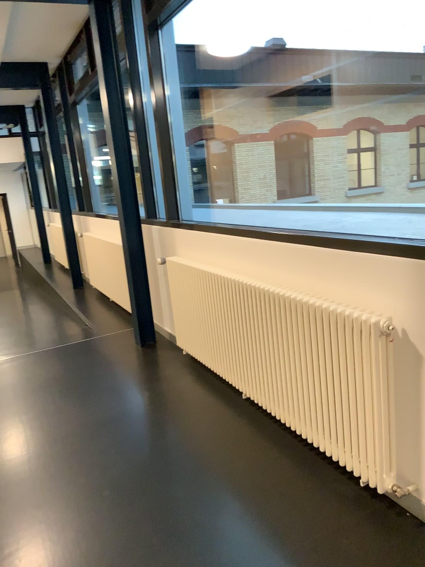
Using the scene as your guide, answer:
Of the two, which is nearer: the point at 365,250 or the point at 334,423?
the point at 365,250

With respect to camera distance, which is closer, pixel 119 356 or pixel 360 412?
pixel 360 412

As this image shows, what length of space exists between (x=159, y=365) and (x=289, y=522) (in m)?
1.97

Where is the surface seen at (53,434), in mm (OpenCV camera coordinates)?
(-949, 940, 2818)

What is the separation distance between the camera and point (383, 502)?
79.1 inches

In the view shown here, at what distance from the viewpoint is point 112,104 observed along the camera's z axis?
387 cm

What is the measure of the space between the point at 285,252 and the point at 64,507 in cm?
160

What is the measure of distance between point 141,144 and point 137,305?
148cm

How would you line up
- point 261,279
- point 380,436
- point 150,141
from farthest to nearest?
point 150,141 > point 261,279 > point 380,436

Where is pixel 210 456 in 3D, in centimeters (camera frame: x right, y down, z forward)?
(-1, 93, 244)

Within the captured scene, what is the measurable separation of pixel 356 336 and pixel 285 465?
833mm

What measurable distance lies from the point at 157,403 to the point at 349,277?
166 cm

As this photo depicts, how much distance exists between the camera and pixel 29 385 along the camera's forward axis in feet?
11.7

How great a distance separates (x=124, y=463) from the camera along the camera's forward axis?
245 centimetres

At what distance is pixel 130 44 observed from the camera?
12.5 ft

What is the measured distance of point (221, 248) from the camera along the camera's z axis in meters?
3.04

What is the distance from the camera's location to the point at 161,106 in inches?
148

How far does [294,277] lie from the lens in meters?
2.36

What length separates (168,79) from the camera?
375 centimetres

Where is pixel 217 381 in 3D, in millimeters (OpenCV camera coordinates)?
(38, 737, 3342)

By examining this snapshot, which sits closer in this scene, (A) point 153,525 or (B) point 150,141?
(A) point 153,525

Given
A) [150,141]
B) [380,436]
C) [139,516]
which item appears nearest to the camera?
[380,436]

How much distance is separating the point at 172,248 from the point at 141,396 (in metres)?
1.26
